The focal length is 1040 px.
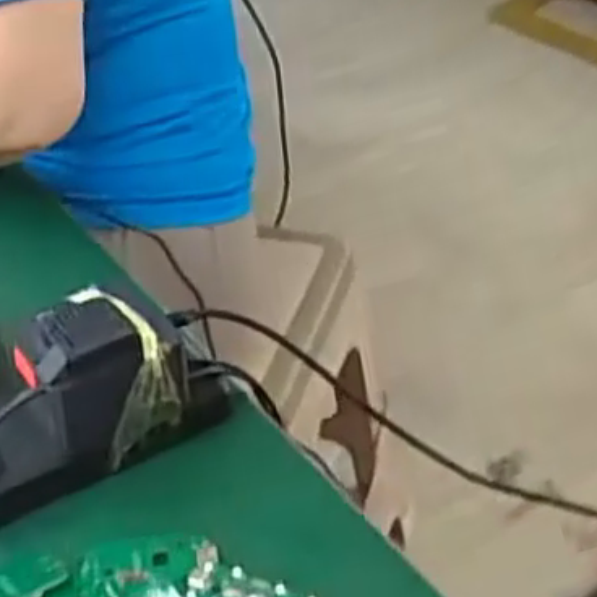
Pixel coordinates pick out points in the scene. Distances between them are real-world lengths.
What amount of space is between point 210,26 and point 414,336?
0.880m

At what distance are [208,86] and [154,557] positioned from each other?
48.1 centimetres

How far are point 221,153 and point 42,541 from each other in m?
0.448

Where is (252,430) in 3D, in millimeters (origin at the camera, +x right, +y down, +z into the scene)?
(-27, 73, 595)

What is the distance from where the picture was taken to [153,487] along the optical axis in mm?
556

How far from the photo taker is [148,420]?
1.833 feet

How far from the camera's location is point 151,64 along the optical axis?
84.6 centimetres

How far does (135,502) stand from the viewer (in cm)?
54.6

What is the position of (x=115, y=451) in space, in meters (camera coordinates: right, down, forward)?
(-0.097, 0.080, 0.558)

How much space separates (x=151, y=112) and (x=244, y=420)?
13.58 inches

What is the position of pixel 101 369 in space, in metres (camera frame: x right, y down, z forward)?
(-0.100, 0.035, 0.527)

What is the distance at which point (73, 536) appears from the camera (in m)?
0.519

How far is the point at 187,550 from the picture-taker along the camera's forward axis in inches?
20.32

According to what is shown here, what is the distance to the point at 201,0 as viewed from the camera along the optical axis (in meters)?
0.867

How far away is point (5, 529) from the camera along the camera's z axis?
1.749 feet

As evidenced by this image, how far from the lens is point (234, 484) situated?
0.561 metres
